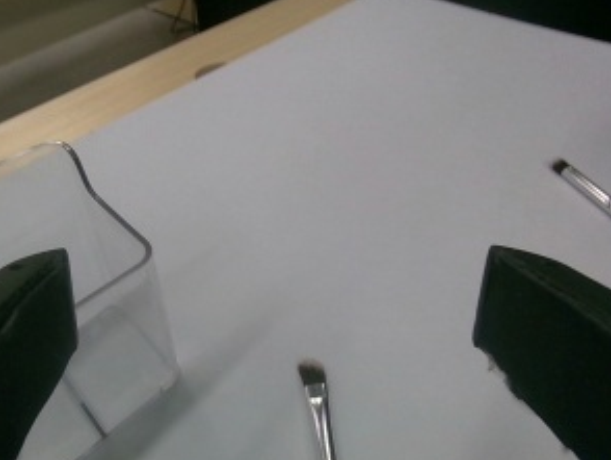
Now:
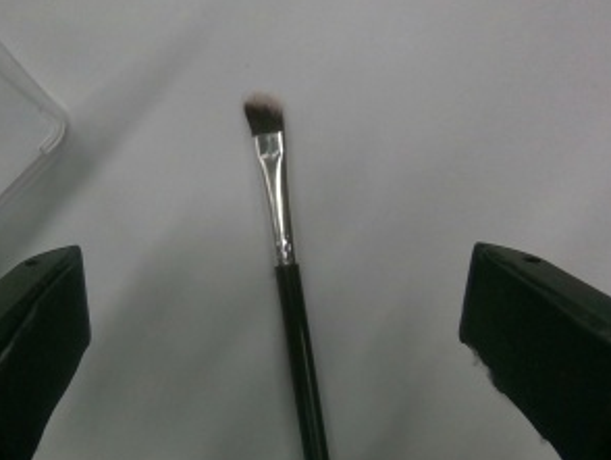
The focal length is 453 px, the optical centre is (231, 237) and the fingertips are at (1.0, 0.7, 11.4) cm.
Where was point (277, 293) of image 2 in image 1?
out of view
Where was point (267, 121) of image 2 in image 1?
[314, 376]
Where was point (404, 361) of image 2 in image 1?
out of view
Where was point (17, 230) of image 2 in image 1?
[134, 444]
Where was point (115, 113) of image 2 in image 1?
[211, 366]
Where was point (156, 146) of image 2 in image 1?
[237, 390]
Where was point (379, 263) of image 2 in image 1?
out of view
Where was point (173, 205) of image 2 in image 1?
[246, 432]
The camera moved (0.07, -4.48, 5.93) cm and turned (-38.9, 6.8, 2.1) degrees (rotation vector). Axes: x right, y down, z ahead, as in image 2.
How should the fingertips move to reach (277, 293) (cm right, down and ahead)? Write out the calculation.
Same point in image 1: out of view, so can't triangulate
Depth ≈ 13.8 cm
Right of the camera = (x - centre x) · depth / focal length = (277 - 231) · 13.8 / 453 = 1.4 cm
Down from the camera = (y - centre y) · depth / focal length = (293 - 237) · 13.8 / 453 = 1.7 cm
From the fingertips = (right, down, depth) - fingertips = (1.4, 1.7, 13.8) - (1.0, 0.7, 11.4) = (0.4, 1.0, 2.4) cm
Would the fingertips close on that exact spot? no
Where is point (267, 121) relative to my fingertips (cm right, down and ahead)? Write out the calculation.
Same point in image 1: (314, 376)
Lens distortion: small
Without the rotation = (314, 376) rotated by (38.9, -6.8, -2.1) degrees = (258, 53)
Shift in y = 53 - 121 = -68 px
Pixels from centre = 53 - 237 = -184 px
Depth = (focal length · move down - pixels from centre · move ahead) / shift = (453 · (-4.48) - (-184) · 5.93) / (-68) = (-2029.44 - (-1091.12)) / (-68) = -938.32 / (-68) = 13.8 cm
Right of the camera = (x - centre x) · depth / focal length = (267 - 231) · 13.8 / 453 = 1.1 cm
Down from the camera = (y - centre y) · depth / focal length = (121 - 237) · 13.8 / 453 = -3.5 cm
From the fingertips = (right, down, depth) - fingertips = (1.1, -3.5, 13.8) - (1.0, 0.7, 11.4) = (0.1, -4.2, 2.4) cm
Would the fingertips close on that exact spot? no
